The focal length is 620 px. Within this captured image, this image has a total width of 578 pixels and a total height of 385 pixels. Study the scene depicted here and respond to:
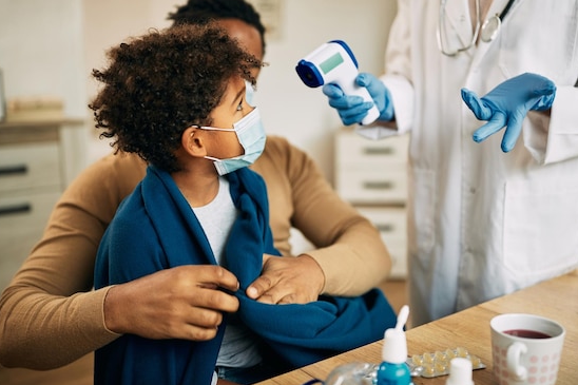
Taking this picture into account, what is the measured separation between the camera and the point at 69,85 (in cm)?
304

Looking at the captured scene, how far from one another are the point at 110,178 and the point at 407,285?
814mm

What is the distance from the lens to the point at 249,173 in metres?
1.31

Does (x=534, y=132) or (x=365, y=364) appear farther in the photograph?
(x=534, y=132)

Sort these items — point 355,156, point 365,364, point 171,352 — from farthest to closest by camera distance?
1. point 355,156
2. point 171,352
3. point 365,364

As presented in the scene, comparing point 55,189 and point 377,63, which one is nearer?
point 55,189

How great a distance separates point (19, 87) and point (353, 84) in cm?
209

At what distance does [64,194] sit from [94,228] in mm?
114

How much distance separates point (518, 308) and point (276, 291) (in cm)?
45

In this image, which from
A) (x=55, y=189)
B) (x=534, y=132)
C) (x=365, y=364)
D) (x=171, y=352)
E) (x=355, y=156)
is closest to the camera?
(x=365, y=364)

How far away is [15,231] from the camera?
8.91 feet

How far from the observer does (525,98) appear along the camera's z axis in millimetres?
1201

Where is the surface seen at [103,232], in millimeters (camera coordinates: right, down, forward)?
(-400, 87, 1358)

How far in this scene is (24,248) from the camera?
2755mm

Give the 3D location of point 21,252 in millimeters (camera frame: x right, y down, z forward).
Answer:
(-1168, 262, 2747)

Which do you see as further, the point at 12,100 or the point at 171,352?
the point at 12,100

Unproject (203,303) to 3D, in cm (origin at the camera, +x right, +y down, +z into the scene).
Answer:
(-14, 18, 101)

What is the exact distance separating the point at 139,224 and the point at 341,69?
521 millimetres

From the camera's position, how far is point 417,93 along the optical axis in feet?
5.11

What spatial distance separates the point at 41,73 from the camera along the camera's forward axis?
2.94m

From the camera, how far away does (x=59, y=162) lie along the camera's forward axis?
2780 mm

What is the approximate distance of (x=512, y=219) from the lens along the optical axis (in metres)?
1.37

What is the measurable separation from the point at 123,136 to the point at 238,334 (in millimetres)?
439
